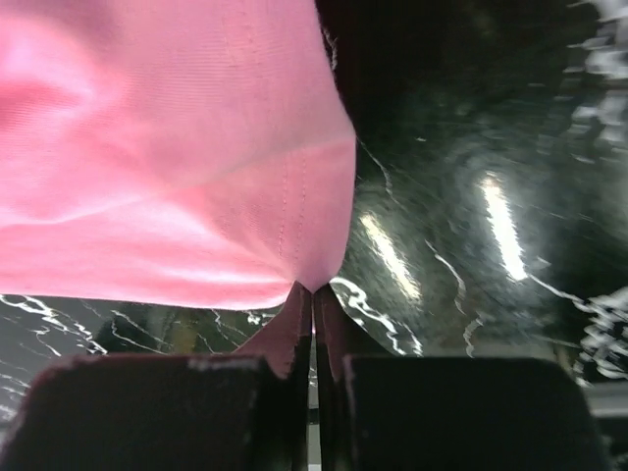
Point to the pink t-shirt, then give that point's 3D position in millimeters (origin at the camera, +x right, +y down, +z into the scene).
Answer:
[177, 147], at (-44, -29, 120)

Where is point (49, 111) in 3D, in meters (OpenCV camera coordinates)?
(-0.081, -0.039, 0.115)

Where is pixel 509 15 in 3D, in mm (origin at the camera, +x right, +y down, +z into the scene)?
(43, -51, 85)

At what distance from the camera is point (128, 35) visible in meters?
0.098

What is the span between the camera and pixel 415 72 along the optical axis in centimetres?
9.8

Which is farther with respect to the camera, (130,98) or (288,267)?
(288,267)

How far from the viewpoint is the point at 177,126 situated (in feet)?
0.376

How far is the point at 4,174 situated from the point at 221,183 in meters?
0.076

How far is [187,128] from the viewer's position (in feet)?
0.377

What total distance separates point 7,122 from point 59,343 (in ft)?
0.646

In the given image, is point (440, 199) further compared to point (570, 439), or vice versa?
point (440, 199)

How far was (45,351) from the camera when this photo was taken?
0.276 meters

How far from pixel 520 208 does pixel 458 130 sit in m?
0.039

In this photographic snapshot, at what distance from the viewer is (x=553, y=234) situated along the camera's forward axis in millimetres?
133

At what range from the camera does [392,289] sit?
16.9 centimetres

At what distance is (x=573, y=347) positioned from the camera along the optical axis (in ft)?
0.614

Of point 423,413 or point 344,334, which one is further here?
point 344,334
